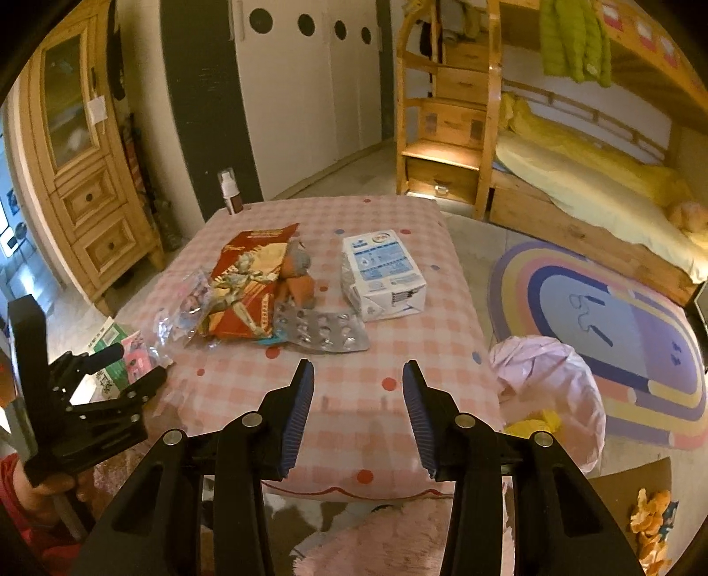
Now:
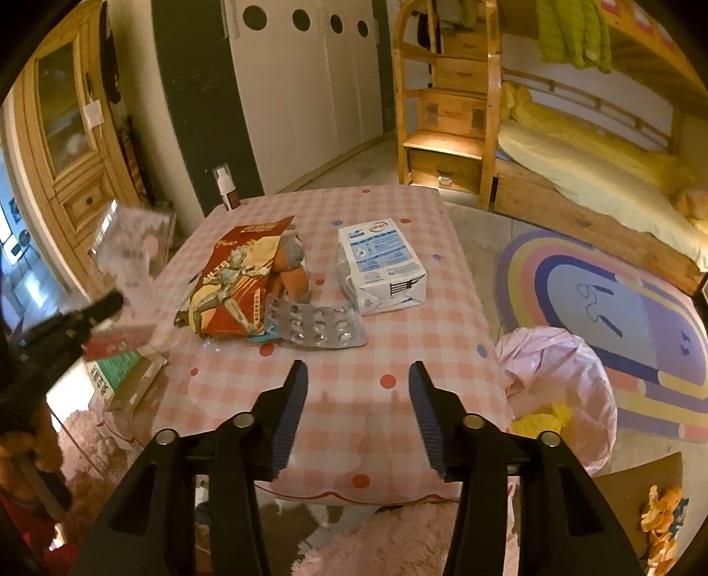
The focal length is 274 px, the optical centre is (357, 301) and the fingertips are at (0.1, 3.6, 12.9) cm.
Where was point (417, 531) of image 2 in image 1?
[419, 523]
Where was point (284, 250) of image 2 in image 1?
[291, 257]
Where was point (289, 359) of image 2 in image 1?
[294, 361]
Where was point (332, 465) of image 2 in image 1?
[337, 463]
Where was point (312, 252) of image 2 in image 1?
[317, 260]
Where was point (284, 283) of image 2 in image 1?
[291, 289]
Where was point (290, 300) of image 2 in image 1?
[295, 305]
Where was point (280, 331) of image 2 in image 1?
[288, 335]
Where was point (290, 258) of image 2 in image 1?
[298, 266]
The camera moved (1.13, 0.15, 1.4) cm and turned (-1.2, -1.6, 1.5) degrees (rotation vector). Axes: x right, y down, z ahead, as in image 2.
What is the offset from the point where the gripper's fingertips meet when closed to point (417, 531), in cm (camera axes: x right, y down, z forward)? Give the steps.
In image 1: (419, 523)
Lens distortion: too large to triangulate
Depth ≈ 12.1 cm
Right of the camera ≈ 3.6 cm
Down from the camera ≈ 14.0 cm
Offset = (right, down, depth) − fingertips = (3.6, 14.0, 12.1) − (0.1, 3.6, 12.9) = (3.5, 10.4, -0.8) cm
Would closing now pinch that exact spot? no
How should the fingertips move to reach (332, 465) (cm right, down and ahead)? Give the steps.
In image 1: (337, 463)
Lens distortion: too large to triangulate
Depth ≈ 16.7 cm
Right of the camera ≈ -1.8 cm
Down from the camera ≈ 11.5 cm
Offset = (right, down, depth) − fingertips = (-1.8, 11.5, 16.7) − (0.1, 3.6, 12.9) = (-1.9, 7.9, 3.8) cm
Would closing now pinch that exact spot? no
